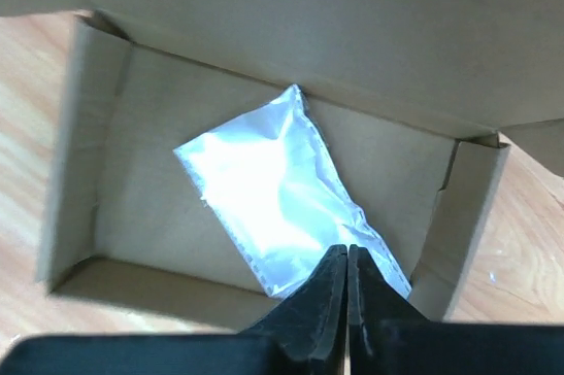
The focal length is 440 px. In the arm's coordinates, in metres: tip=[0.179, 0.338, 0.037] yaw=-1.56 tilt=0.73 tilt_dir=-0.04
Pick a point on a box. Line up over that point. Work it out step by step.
Box: pixel (440, 54)
Where the gripper would land: (329, 246)
Gap right in the picture ~ 0.024 m
Gap up in the picture ~ 0.057 m
Picture right, in the arm's axes = (cos(yaw), sin(yaw)) = (cos(-1.56), sin(-1.56)) = (0.011, -1.000)
Picture up, in the arm's axes = (-sin(yaw), cos(yaw)) = (1.000, 0.011)
Move = gap right * picture right + gap up * picture up = 0.024 * (0.011, -1.000) + 0.057 * (1.000, 0.011) = (0.057, -0.023) m
New position = tip + move = (0.179, 0.338) + (0.057, -0.023) = (0.236, 0.315) m
Length of the move = sqrt(0.057**2 + (-0.023)**2) = 0.061 m
Lined up already (within 0.02 m)? 0.061 >= 0.02, so no
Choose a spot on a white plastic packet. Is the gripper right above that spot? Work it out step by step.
White plastic packet: pixel (259, 165)
Where the gripper would land: (329, 246)
Gap right in the picture ~ -0.024 m
Gap up in the picture ~ 0.031 m
Picture right, in the arm's axes = (cos(yaw), sin(yaw)) = (cos(-1.56), sin(-1.56)) = (0.011, -1.000)
Picture up, in the arm's axes = (-sin(yaw), cos(yaw)) = (1.000, 0.011)
Move = gap right * picture right + gap up * picture up = -0.024 * (0.011, -1.000) + 0.031 * (1.000, 0.011) = (0.031, 0.024) m
New position = tip + move = (0.179, 0.338) + (0.031, 0.024) = (0.210, 0.362) m
Length of the move = sqrt(0.031**2 + 0.024**2) = 0.039 m
Lined up (within 0.02 m)? 0.039 >= 0.02, so no
